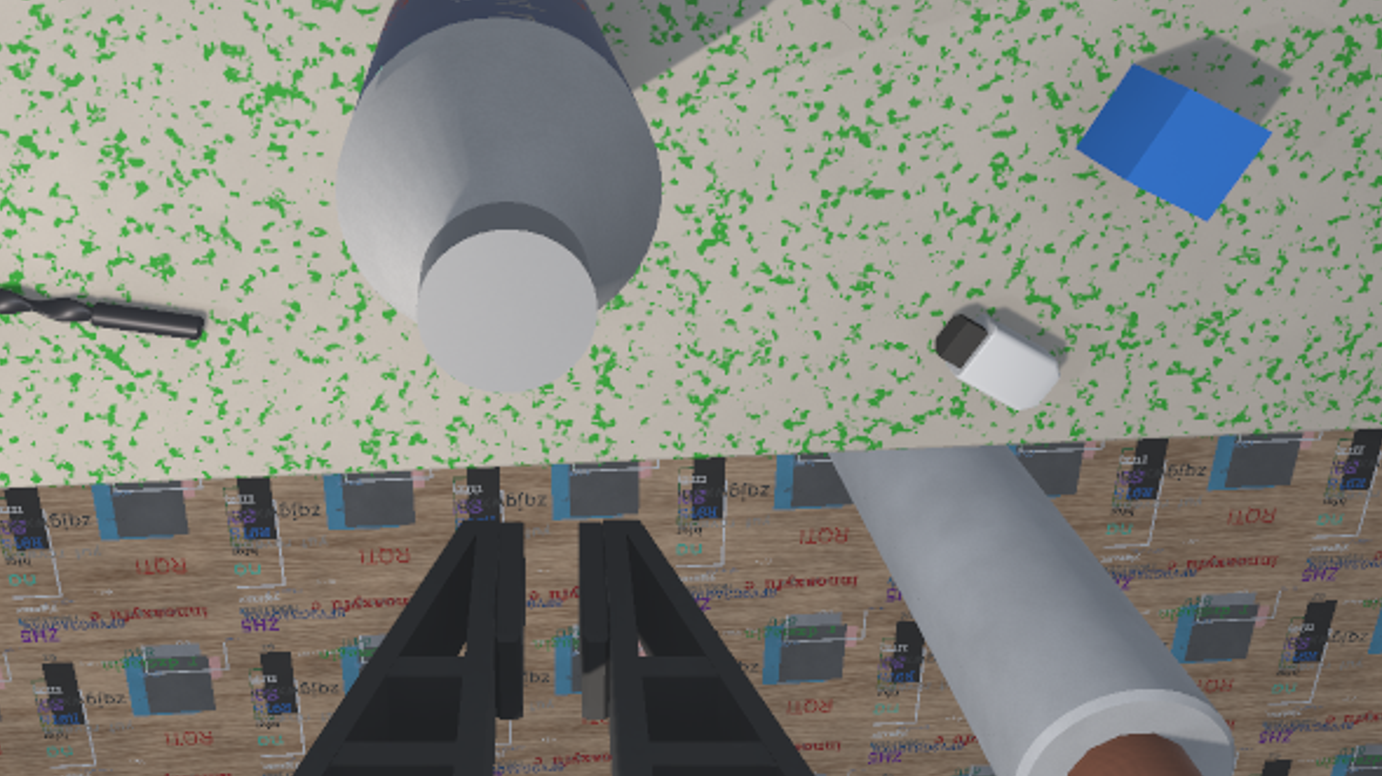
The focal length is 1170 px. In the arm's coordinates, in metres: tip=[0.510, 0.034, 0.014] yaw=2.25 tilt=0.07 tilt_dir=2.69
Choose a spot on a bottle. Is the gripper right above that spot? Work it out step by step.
Bottle: pixel (496, 153)
Spot straight below the gripper: (522, 270)
Error right in the picture ≈ -0.003 m
Error up in the picture ≈ 0.010 m
Picture right, in the arm's axes = (cos(yaw), sin(yaw)) = (cos(2.25), sin(2.25)) = (-0.628, 0.778)
Picture up, in the arm's axes = (-sin(yaw), cos(yaw)) = (-0.778, -0.628)
Move = error right × picture right + error up × picture up = -0.003 × (-0.628, 0.778) + 0.010 × (-0.778, -0.628) = (-0.006, -0.009) m
New position = tip + move = (0.510, 0.034) + (-0.006, -0.009) = (0.504, 0.025) m
Length of the move = √((-0.006)² + (-0.009)²) = 0.011 m
Lined up (within 0.02 m)? 0.011 < 0.02, so yes
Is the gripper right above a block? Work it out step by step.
Block: pixel (1172, 141)
Spot straight below the gripper: (522, 270)
Error right in the picture ≈ 0.203 m
Error up in the picture ≈ -0.032 m, after correcting for the viewing angle (in raw pixels, the point is above the landing spot)
Picture right, in the arm's axes = (cos(yaw), sin(yaw)) = (cos(2.25), sin(2.25)) = (-0.628, 0.778)
Picture up, in the arm's axes = (-sin(yaw), cos(yaw)) = (-0.778, -0.628)
Move = error right × picture right + error up × picture up = 0.203 × (-0.628, 0.778) + (-0.032) × (-0.778, -0.628) = (-0.103, 0.178) m
New position = tip + move = (0.510, 0.034) + (-0.103, 0.178) = (0.407, 0.212) m
Length of the move = √((-0.103)² + 0.178²) = 0.206 m
Lined up (within 0.02 m)? 0.206 ≥ 0.02, so no
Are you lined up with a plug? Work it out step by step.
Plug: pixel (998, 359)
Spot straight below the gripper: (522, 270)
Error right in the picture ≈ 0.168 m
Error up in the picture ≈ -0.115 m
Picture right, in the arm's axes = (cos(yaw), sin(yaw)) = (cos(2.25), sin(2.25)) = (-0.628, 0.778)
Picture up, in the arm's axes = (-sin(yaw), cos(yaw)) = (-0.778, -0.628)
Move = error right × picture right + error up × picture up = 0.168 × (-0.628, 0.778) + (-0.115) × (-0.778, -0.628) = (-0.016, 0.203) m
New position = tip + move = (0.510, 0.034) + (-0.016, 0.203) = (0.494, 0.237) m
Length of the move = √((-0.016)² + 0.203²) = 0.204 m
Lined up (within 0.02 m)? 0.204 ≥ 0.02, so no
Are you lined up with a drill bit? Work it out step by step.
Drill bit: pixel (85, 312)
Spot straight below the gripper: (522, 270)
Error right in the picture ≈ -0.138 m
Error up in the picture ≈ -0.089 m
Picture right, in the arm's axes = (cos(yaw), sin(yaw)) = (cos(2.25), sin(2.25)) = (-0.628, 0.778)
Picture up, in the arm's axes = (-sin(yaw), cos(yaw)) = (-0.778, -0.628)
Move = error right × picture right + error up × picture up = -0.138 × (-0.628, 0.778) + (-0.089) × (-0.778, -0.628) = (0.156, -0.051) m
New position = tip + move = (0.510, 0.034) + (0.156, -0.051) = (0.666, -0.017) m
Length of the move = √(0.156² + (-0.051)²) = 0.164 m
Lined up (within 0.02 m)? 0.164 ≥ 0.02, so no
